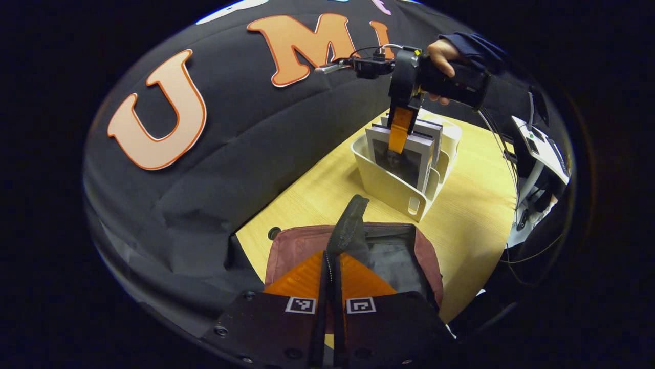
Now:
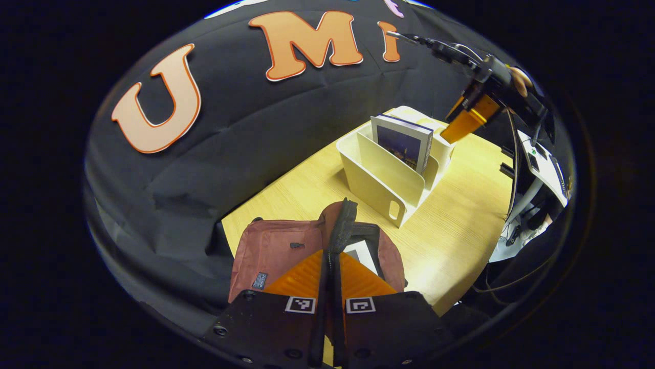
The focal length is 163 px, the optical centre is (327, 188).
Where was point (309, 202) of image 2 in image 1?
[325, 206]
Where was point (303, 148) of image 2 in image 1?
[313, 154]
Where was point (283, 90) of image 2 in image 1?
[290, 96]
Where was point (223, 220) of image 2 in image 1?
[237, 233]
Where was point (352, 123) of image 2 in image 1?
[356, 125]
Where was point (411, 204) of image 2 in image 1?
[428, 198]
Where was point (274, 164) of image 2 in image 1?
[285, 172]
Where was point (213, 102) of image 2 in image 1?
[219, 112]
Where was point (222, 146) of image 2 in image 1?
[232, 157]
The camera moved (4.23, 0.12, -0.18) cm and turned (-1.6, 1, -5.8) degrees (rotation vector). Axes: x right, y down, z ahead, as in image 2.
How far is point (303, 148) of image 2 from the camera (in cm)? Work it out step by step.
In image 1: (313, 154)
Lens distortion: small
With the camera's turn undone = (313, 154) rotated by (1.6, -1, 5.8) degrees = (314, 148)
Parallax in x = 314 − 303 = 11 px
Pixels from centre = 314 − 327 = -13 px
Depth = (focal length × move right − pixels from centre × move ahead) / parallax = (163 × 4.23 − (-13) × (-0.18)) / 11 = (689.49 − 2.34) / 11 = 687.15 / 11 = 62.5 cm
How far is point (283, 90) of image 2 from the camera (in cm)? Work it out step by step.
In image 1: (290, 96)
Lens distortion: too large to triangulate
Depth ≈ 37.6 cm
